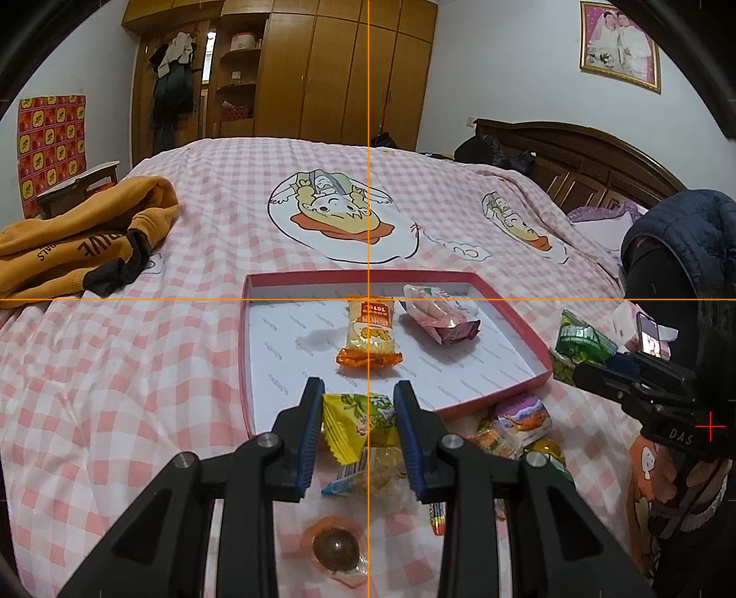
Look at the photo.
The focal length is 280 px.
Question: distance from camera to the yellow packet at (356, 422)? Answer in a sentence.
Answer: The yellow packet at (356, 422) lies at roughly 115 millimetres from the camera.

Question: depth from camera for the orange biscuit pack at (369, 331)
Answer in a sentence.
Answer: The orange biscuit pack at (369, 331) appears at a camera distance of 234 millimetres.

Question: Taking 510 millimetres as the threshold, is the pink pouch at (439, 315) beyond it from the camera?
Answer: No

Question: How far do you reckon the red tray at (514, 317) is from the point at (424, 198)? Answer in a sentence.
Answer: In the real scene, the red tray at (514, 317) and the point at (424, 198) are separated by 459 millimetres, point to point.

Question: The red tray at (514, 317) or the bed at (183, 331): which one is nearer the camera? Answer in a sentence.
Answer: The red tray at (514, 317) and the bed at (183, 331) differ in depth, and the closer of them is the bed.

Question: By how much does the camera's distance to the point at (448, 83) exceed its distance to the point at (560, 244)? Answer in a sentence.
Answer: The distance from the camera to the point at (448, 83) minus the distance to the point at (560, 244) comes out to 1154 millimetres.

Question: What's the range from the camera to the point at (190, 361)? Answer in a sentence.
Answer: From the lens, the point at (190, 361) is about 191 millimetres away.

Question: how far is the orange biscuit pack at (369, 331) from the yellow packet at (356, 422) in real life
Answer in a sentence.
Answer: The real-world distance between the yellow packet at (356, 422) and the orange biscuit pack at (369, 331) is approximately 124 millimetres.

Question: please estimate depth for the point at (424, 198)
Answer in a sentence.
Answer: The point at (424, 198) lies at roughly 642 millimetres from the camera.

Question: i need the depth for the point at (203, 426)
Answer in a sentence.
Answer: The depth of the point at (203, 426) is 155 millimetres.

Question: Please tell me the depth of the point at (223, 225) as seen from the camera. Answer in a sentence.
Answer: In this image, the depth of the point at (223, 225) is roughly 408 millimetres.

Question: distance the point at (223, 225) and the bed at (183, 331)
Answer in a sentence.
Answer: The segment joining the point at (223, 225) and the bed at (183, 331) has a length of 260 millimetres.

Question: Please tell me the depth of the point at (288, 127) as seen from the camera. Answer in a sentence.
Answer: From where the picture was taken, the point at (288, 127) is about 2096 millimetres away.

